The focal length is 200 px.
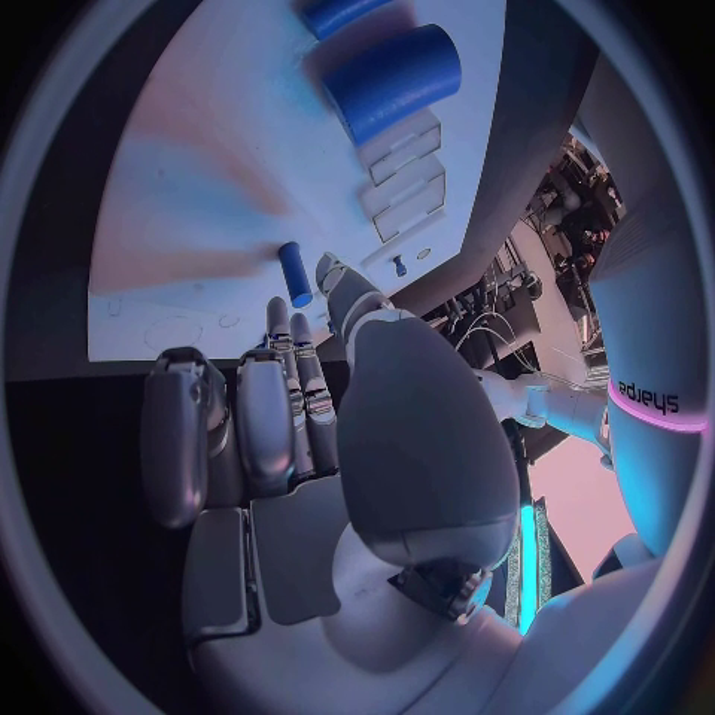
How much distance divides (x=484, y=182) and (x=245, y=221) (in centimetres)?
25.2

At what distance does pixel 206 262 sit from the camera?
12.0 centimetres

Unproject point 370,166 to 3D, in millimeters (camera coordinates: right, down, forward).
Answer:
(11, -97, 105)

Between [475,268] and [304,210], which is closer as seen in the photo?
[304,210]

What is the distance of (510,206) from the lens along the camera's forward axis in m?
0.239

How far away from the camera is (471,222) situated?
247mm

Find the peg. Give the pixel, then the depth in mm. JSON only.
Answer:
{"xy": [294, 271], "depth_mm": 132}

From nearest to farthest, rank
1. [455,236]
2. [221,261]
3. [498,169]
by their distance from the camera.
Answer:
[221,261] < [498,169] < [455,236]

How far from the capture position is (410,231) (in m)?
0.203

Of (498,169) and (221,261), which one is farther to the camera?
(498,169)

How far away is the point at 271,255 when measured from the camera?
15.2cm

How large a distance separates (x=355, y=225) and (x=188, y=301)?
15.9 centimetres

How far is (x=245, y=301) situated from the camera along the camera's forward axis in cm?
18.5

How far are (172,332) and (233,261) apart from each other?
103mm

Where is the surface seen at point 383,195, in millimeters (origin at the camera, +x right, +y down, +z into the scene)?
(23, -96, 130)

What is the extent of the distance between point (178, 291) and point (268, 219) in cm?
8.9

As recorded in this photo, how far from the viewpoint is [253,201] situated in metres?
0.103

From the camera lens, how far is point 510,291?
1.224 metres
